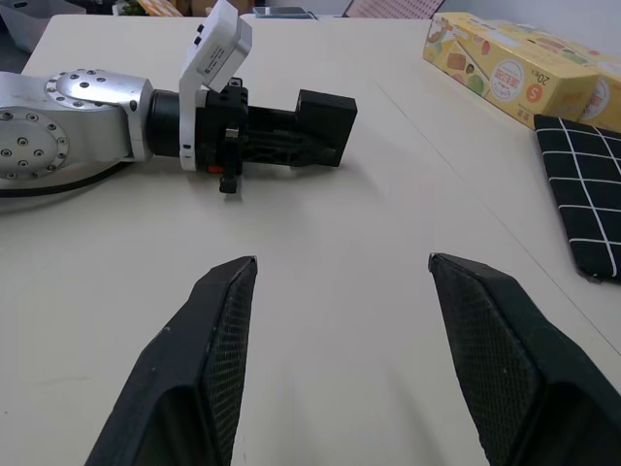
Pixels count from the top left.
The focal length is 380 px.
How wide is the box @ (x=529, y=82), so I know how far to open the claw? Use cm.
Somewhere near 7.7 centimetres.
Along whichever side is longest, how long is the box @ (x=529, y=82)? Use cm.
Maybe 22.5 centimetres.
